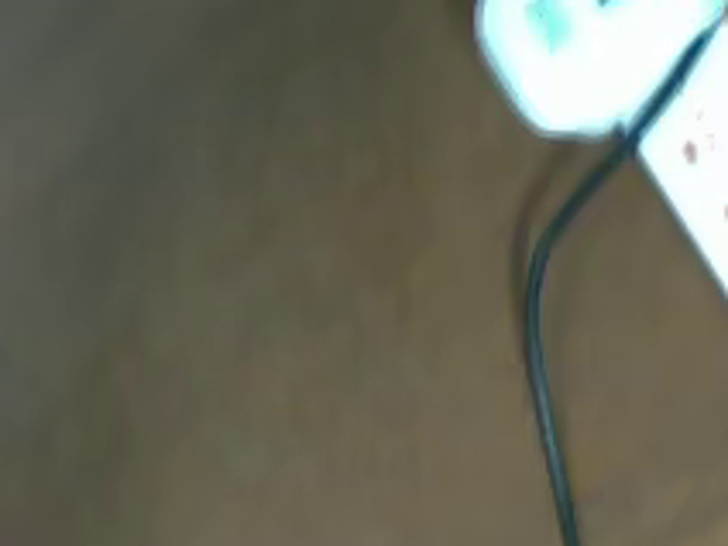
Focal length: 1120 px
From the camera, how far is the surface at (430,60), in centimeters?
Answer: 40.8 centimeters or so.
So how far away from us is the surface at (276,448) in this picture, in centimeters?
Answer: Depth: 45.1 centimeters.
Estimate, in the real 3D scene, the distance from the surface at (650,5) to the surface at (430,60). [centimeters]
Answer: Around 12.2 centimeters.
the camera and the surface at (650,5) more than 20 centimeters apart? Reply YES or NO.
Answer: YES
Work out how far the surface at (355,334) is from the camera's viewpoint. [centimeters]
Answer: 42.8 centimeters from the camera.
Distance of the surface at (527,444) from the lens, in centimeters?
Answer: Approximately 38.6 centimeters.
